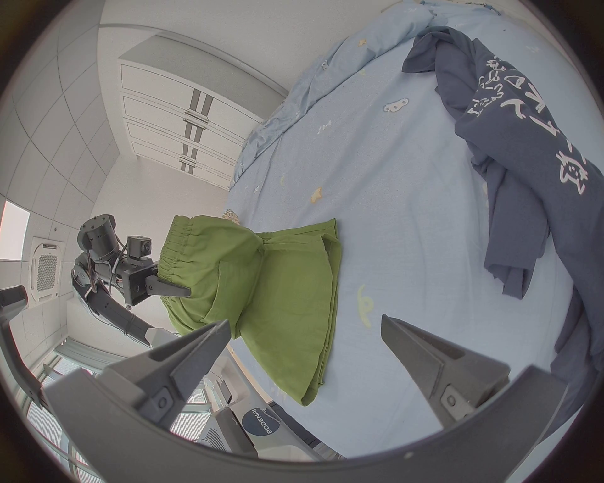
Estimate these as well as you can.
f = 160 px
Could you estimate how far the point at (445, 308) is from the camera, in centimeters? 11.9 centimeters.
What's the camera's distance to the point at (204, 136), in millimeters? 1347 millimeters.
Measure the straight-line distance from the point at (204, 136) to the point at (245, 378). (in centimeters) 197.0 centimeters.
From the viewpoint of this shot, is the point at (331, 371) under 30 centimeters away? Yep.
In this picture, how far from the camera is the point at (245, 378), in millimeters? 353 millimeters.
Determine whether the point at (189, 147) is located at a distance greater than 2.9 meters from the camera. Nope.
